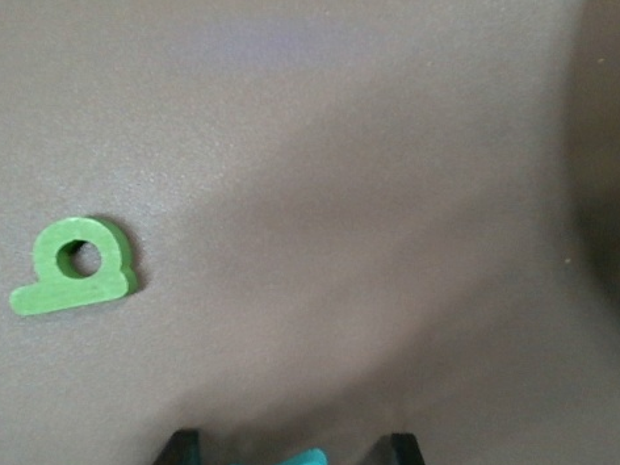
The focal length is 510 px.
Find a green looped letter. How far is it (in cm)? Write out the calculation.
Pixel: (62, 288)
Edge pixels: (60, 221), (76, 306)
Apparent size = sqrt((76 - 60)^2 + (306 - 221)^2) = 86 px
Actual size ≈ 2.3 cm
Distance = focal length * actual size / apparent size = 510 * 2.3 / 86 = 13.6 cm
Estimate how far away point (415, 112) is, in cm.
14.4
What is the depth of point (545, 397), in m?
0.156
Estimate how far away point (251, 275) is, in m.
0.148
